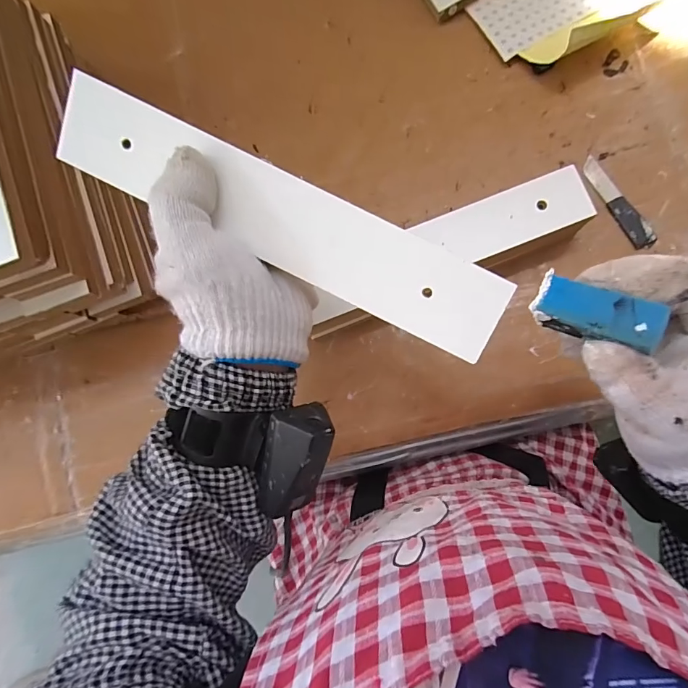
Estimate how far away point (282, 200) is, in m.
0.23
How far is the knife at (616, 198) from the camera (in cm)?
41.5
